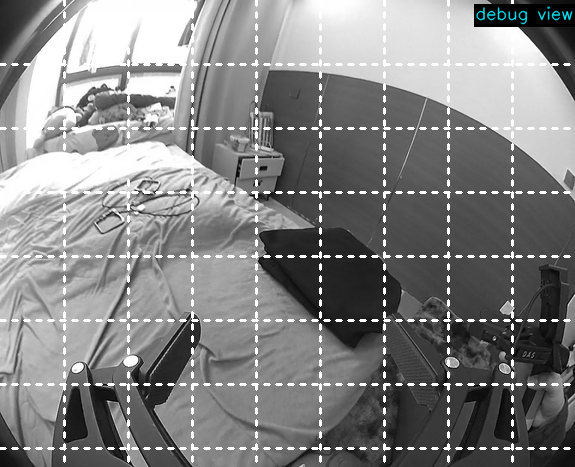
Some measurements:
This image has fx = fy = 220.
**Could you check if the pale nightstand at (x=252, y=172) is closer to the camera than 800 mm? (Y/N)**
N

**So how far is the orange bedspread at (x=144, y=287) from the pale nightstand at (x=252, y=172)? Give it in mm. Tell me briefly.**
Best guess: 1263 mm.

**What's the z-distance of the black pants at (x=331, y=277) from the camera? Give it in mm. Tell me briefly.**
It's about 461 mm away.

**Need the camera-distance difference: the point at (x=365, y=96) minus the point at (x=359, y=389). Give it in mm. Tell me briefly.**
The point at (x=365, y=96) is 736 mm farther back.

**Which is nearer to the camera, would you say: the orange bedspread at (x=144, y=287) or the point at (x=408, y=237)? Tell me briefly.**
I'd say the orange bedspread at (x=144, y=287).

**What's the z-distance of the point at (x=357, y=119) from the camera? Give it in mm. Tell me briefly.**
1156 mm, roughly.

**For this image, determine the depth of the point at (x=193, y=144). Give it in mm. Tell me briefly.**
It's 1385 mm away.

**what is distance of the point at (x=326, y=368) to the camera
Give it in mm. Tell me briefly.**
Looks like 339 mm.

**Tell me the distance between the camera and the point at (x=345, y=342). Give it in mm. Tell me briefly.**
It's 383 mm away.

